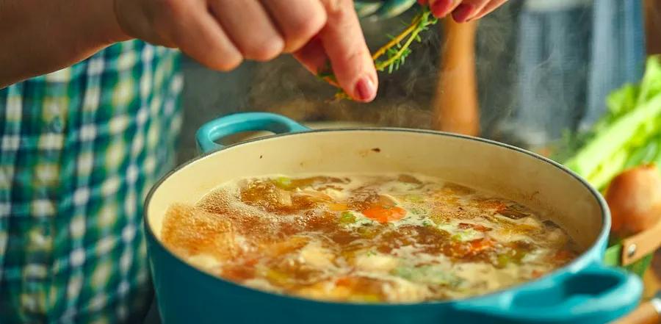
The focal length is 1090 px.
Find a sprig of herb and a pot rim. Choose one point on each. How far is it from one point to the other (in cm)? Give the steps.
Sprig of herb: pixel (391, 49), depth ≈ 66.7 cm
Pot rim: pixel (568, 267), depth ≈ 51.5 cm
Difference in the image plane ≈ 14.1 cm
Depth difference = 66.7 − 51.5 = 15.2 cm
Distance = √(difference in the image plane² + depth difference²) = √(14.1² + 15.2²) = 20.7 cm
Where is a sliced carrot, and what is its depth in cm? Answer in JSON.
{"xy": [385, 214], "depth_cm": 65.1}
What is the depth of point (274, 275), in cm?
57.4
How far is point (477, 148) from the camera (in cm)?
68.9
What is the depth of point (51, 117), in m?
0.872
